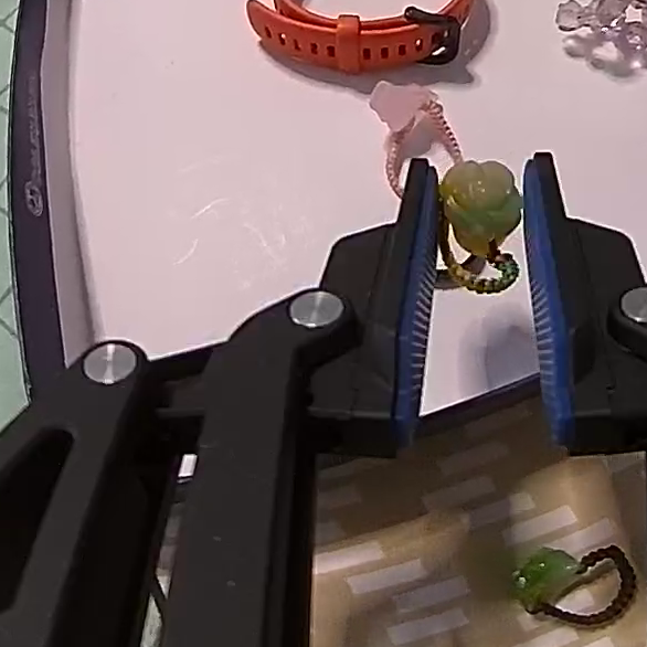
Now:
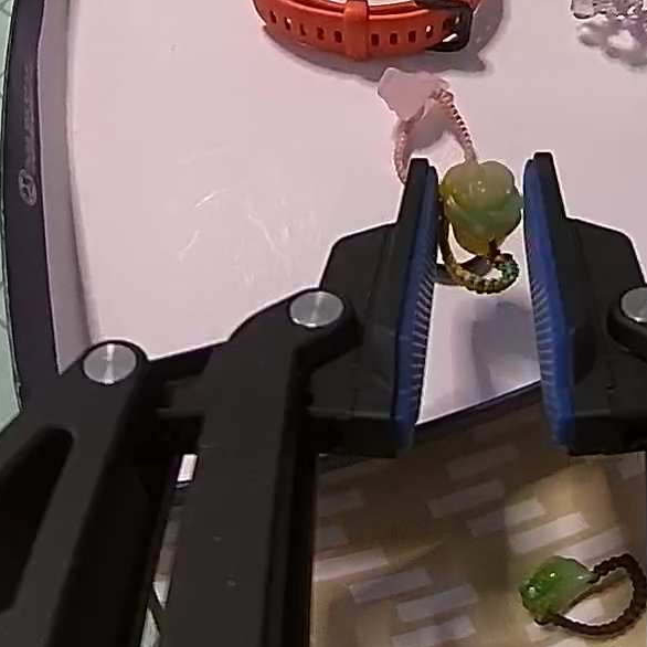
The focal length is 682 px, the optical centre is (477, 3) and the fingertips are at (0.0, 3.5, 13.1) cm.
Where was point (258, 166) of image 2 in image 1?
[255, 175]
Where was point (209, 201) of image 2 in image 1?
[208, 210]
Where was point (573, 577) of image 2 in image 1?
[561, 567]
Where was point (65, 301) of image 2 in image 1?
[71, 307]
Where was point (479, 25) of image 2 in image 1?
[467, 39]
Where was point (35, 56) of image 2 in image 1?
[39, 72]
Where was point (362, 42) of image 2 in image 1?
[354, 56]
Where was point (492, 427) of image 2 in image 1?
[485, 423]
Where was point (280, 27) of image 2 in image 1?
[275, 42]
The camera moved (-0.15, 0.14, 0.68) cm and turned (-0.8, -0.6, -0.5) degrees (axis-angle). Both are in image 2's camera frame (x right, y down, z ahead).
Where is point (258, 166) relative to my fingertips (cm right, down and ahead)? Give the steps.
Same point in image 1: (255, 175)
Lens distortion: too large to triangulate
Estimated depth: about 16.6 cm
Right of the camera: about -5.6 cm
Down from the camera: about 4.2 cm
From the fingertips = (right, down, depth) - fingertips = (-5.6, 4.2, 16.6) - (0.0, 3.5, 13.1) = (-5.6, 0.7, 3.5) cm
Would closing now pinch that exact spot? no
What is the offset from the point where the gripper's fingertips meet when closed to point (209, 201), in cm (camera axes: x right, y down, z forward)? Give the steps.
Same point in image 1: (208, 210)
Lens distortion: too large to triangulate
Estimated depth: about 15.7 cm
Right of the camera: about -6.7 cm
Down from the camera: about 5.0 cm
From the fingertips = (right, down, depth) - fingertips = (-6.7, 5.0, 15.7) - (0.0, 3.5, 13.1) = (-6.7, 1.5, 2.6) cm
Would closing now pinch that exact spot? no
